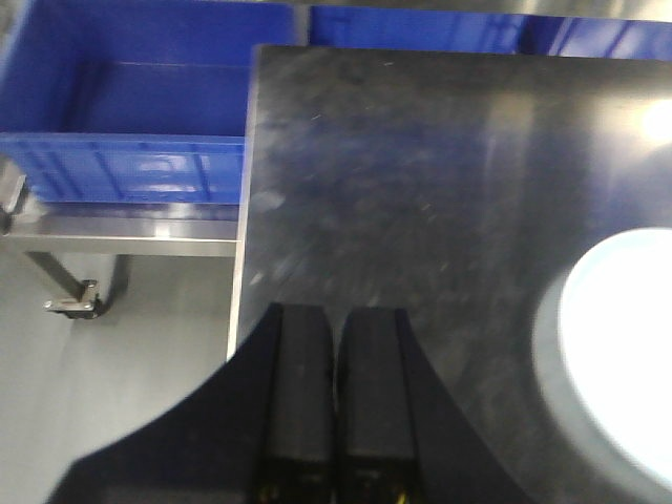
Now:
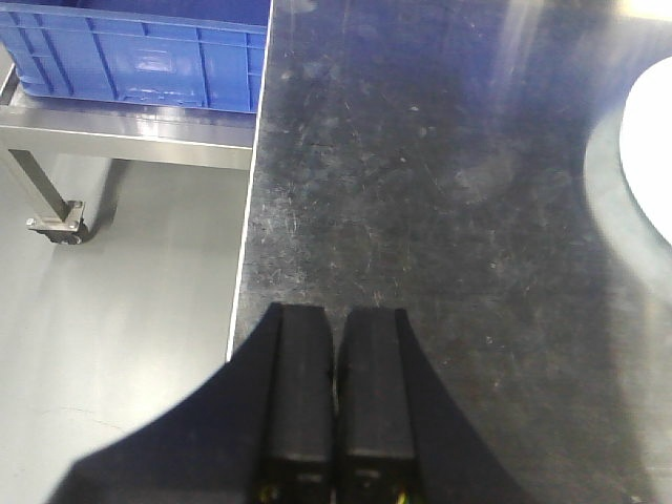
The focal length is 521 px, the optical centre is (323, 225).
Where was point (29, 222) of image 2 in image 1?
[47, 304]
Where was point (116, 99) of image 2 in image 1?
[121, 199]
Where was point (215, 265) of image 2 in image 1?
[225, 330]
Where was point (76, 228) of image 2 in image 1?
[91, 307]
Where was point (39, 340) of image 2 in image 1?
[61, 417]
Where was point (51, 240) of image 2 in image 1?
[69, 317]
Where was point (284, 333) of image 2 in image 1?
on the gripper
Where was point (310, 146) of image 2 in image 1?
hidden
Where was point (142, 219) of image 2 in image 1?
[153, 289]
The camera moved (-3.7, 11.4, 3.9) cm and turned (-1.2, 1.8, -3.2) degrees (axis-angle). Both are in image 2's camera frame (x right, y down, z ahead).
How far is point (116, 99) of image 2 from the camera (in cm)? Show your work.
Match in image 1: (121, 199)
Lens distortion: small
Corrected for the turn = (121, 199) rotated by (1.2, -1.8, 3.2) degrees = (104, 176)
Disparity in y = 176 - 99 = 77 px
Pixels from centre = 176 - 225 = -49 px
Depth = (focal length * move down - pixels from centre * move ahead) / disparity = (521 * 11.4 - (-49) * 3.9) / 77 = (5939.4 - (-191.1)) / 77 = 6130.5 / 77 = 79.6 cm
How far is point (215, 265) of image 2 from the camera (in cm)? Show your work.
Match in image 1: (225, 330)
Lens distortion: small
Corrected for the turn = (225, 330) rotated by (1.2, -1.8, 3.2) degrees = (203, 313)
Disparity in y = 313 - 265 = 48 px
Pixels from centre = 313 - 225 = 88 px
Depth = (focal length * move down - pixels from centre * move ahead) / disparity = (521 * 11.4 - 88 * 3.9) / 48 = (5939.4 - 343.2) / 48 = 5596.2 / 48 = 116.6 cm
